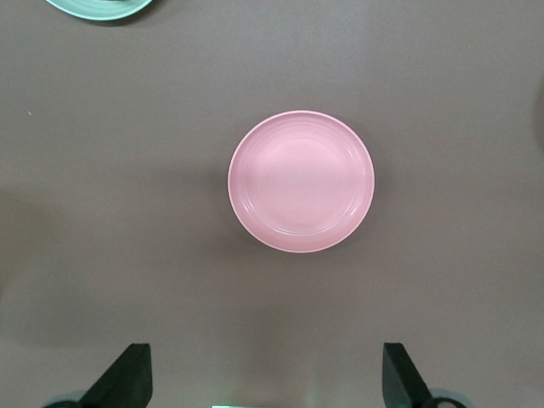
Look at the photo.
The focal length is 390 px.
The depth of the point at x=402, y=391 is 0.119m.
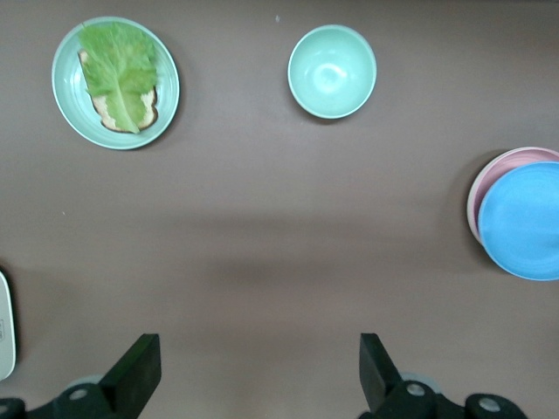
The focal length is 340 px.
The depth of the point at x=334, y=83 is 0.561m.
